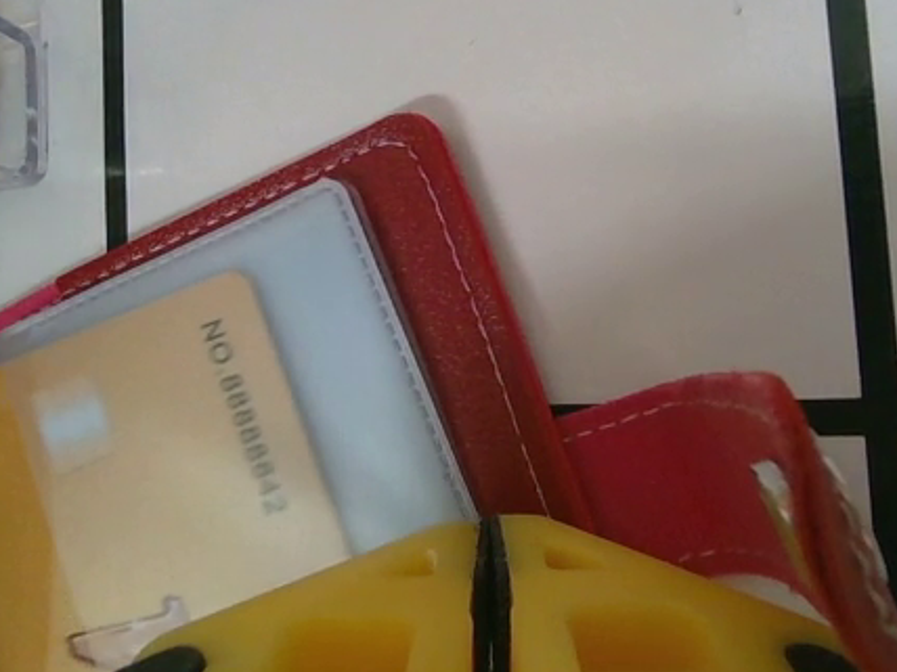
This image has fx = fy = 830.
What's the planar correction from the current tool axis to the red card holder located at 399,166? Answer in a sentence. To line the gripper up with the red card holder located at 399,166 in its own frame, it should move 12 millimetres to the left and 36 millimetres up.
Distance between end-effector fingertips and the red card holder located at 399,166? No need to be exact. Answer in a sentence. The fingertips are 48 millimetres from the red card holder located at 399,166.
